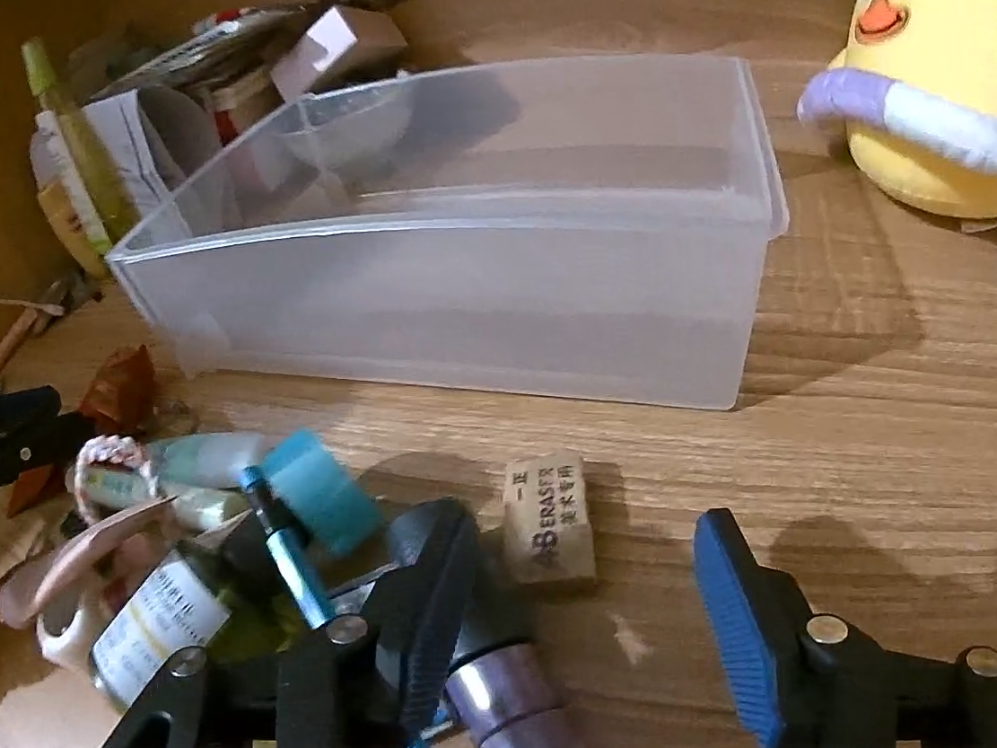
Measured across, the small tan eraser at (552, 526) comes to 2.6cm.
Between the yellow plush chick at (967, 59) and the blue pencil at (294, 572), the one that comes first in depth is the blue pencil.
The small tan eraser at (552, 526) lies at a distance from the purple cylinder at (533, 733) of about 5.8cm.
